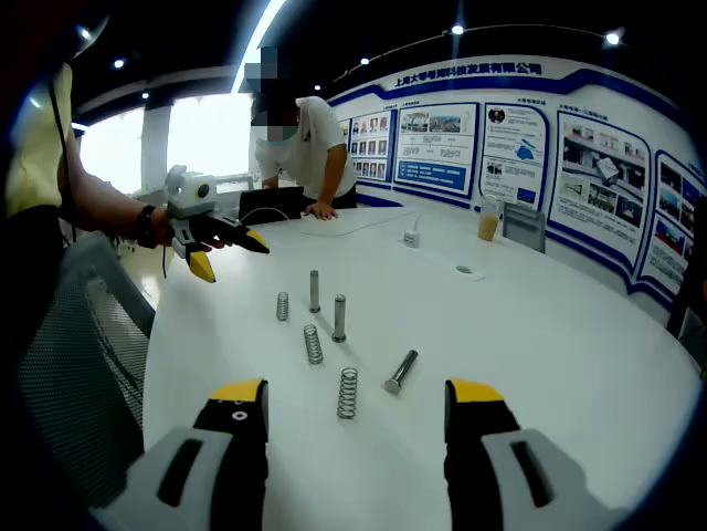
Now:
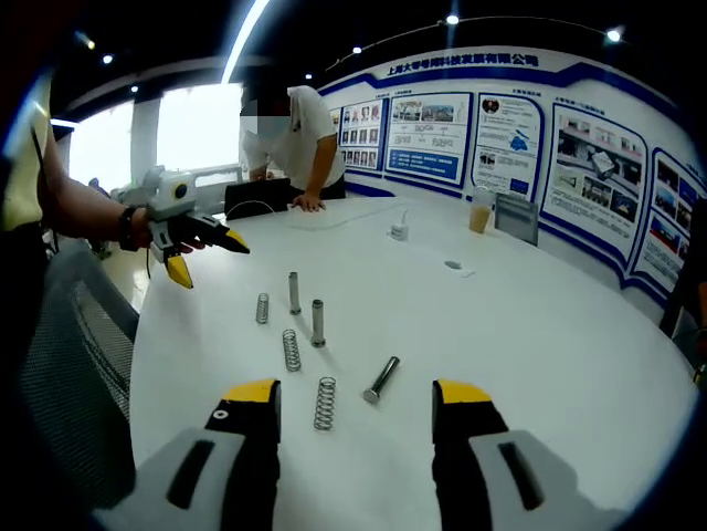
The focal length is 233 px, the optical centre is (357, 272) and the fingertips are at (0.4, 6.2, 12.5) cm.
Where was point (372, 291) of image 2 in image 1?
[388, 292]
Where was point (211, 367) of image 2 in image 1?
[229, 362]
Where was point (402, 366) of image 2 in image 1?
[419, 359]
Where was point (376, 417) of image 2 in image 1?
[395, 407]
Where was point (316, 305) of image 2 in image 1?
[338, 301]
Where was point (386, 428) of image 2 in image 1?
[404, 419]
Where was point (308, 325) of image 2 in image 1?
[329, 322]
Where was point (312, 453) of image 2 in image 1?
[332, 442]
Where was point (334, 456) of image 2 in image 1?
[354, 445]
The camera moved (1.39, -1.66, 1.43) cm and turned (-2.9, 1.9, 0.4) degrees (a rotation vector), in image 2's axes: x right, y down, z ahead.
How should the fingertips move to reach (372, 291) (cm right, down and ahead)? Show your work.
Match in image 1: (388, 292)
Lens distortion: small
With the camera's turn undone = (388, 292) rotated by (2.9, -1.9, -0.4) degrees = (380, 280)
Parallax in y = 280 - 291 = -11 px
Pixels from centre = 280 - 272 = 8 px
Depth = (focal length × move down - pixels from centre × move ahead) / parallax = (233 × (-1.66) - 8 × 1.43) / (-11) = (-386.78 - 11.44) / (-11) = -398.22 / (-11) = 36.2 cm
Right of the camera = (x - centre x) × depth / focal length = (372 - 357) × 36.2 / 233 = 2.3 cm
Down from the camera = (y - centre y) × depth / focal length = (291 - 272) × 36.2 / 233 = 3.0 cm
Offset = (right, down, depth) - fingertips = (2.3, 3.0, 36.2) - (0.4, 6.2, 12.5) = (1.9, -3.2, 23.7) cm
Would the fingertips close on that exact spot? no
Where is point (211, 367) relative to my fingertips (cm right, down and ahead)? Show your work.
Match in image 1: (229, 362)
Lens distortion: too large to triangulate
Depth ≈ 20.0 cm
Right of the camera ≈ -15.8 cm
Down from the camera ≈ 10.3 cm
Offset = (right, down, depth) - fingertips = (-15.8, 10.3, 20.0) - (0.4, 6.2, 12.5) = (-16.2, 4.1, 7.5) cm
Would the fingertips close on that exact spot? no
